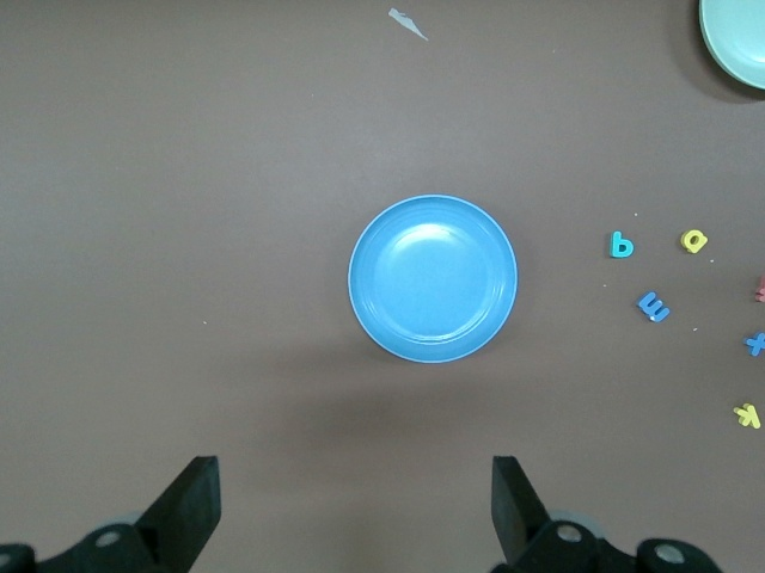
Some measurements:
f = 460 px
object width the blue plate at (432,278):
19.8 cm
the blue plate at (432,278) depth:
55.7 cm
